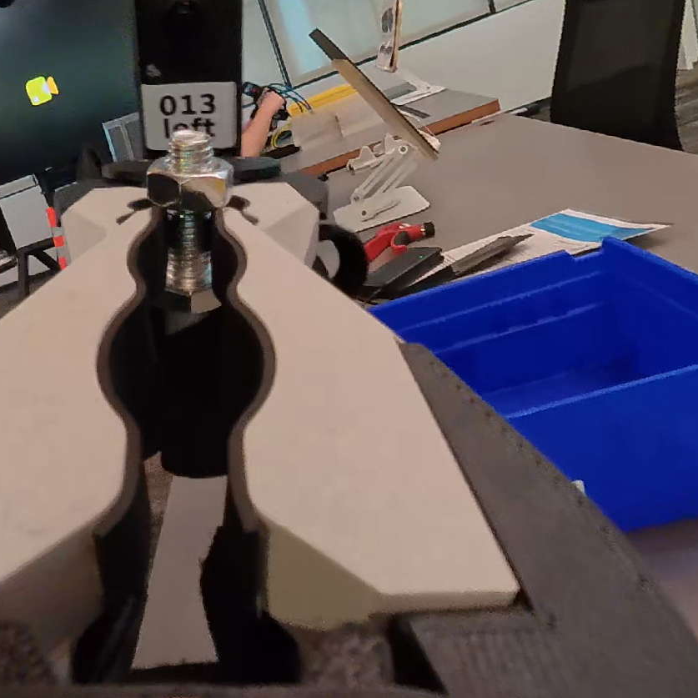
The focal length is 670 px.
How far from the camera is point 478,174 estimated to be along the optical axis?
1378 mm

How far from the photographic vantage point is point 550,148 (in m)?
1.390

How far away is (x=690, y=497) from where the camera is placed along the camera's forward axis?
17.55 inches

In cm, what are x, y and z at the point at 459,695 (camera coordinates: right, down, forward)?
(0.8, 2.8, 6.3)

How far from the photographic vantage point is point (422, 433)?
0.087 meters

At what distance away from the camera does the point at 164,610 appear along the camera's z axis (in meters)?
0.476

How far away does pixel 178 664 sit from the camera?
1.409 ft

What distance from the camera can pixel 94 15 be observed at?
129.29 inches

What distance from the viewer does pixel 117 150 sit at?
73.58 inches

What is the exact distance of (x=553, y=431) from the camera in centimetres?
40.8

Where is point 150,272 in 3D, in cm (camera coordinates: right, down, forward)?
(-3.6, -1.4, 11.3)
